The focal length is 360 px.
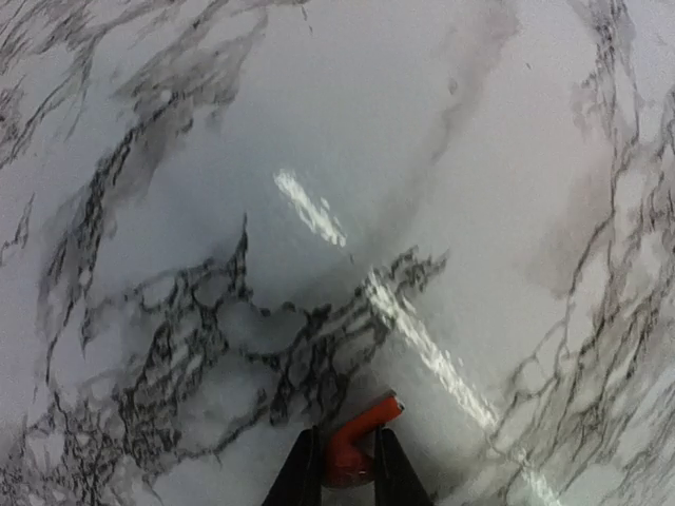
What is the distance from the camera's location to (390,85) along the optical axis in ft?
0.332

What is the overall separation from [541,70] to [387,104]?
0.062 meters

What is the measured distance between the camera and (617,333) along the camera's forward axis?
3.92 inches

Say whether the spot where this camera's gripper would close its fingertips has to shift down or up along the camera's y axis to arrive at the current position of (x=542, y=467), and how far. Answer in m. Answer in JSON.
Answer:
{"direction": "down", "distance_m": 0.020}

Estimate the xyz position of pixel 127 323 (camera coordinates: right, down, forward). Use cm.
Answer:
(-6.8, 2.0, 9.7)

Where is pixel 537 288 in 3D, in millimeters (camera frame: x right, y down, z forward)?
(60, 9, 100)

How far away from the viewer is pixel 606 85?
10.3 cm

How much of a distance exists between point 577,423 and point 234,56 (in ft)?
0.565

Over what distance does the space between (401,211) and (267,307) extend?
0.047 m

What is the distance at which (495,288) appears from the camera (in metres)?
0.099

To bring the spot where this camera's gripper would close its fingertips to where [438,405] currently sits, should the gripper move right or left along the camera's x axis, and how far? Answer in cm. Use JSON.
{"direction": "right", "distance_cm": 2.7}

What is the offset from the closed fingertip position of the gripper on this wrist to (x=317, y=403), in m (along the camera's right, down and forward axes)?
(-0.009, -0.012, 0.004)

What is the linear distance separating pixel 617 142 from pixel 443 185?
7.7 centimetres

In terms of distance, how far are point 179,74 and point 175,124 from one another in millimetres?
20

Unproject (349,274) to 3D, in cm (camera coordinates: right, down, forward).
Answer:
(0.2, 0.4, 9.9)

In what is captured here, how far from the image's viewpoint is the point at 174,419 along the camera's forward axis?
96mm

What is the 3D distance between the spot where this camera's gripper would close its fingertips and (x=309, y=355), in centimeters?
2.9

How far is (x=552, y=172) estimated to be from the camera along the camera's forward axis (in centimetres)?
10.1

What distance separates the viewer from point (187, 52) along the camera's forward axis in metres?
0.101

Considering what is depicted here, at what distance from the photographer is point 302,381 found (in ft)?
0.320

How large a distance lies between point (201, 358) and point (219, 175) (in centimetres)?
5.5

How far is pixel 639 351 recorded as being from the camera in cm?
10.0
